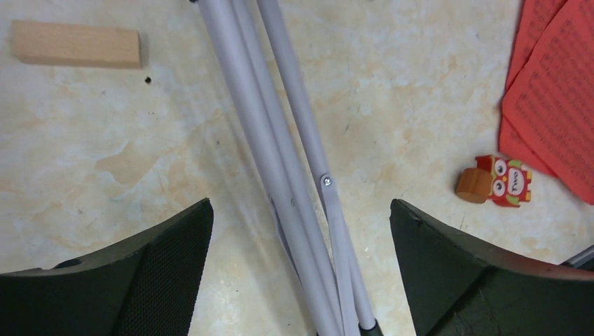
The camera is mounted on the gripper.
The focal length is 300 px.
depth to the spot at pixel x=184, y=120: 9.6 in
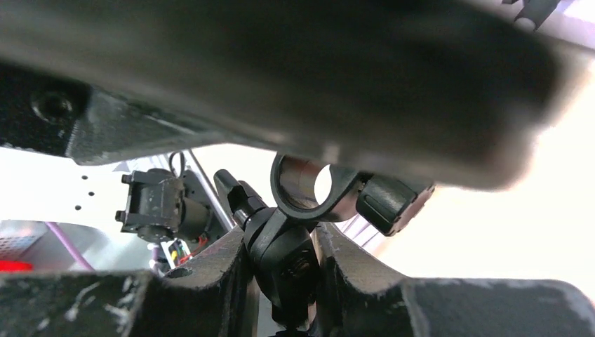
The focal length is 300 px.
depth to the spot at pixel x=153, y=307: 1.4 in
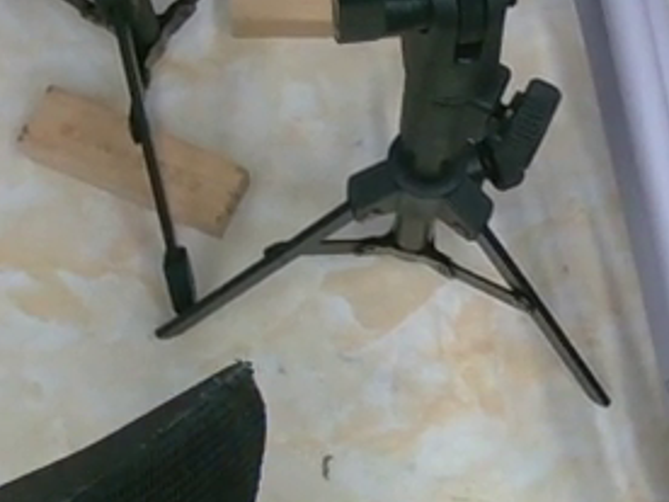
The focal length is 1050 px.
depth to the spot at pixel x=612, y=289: 15.2 in
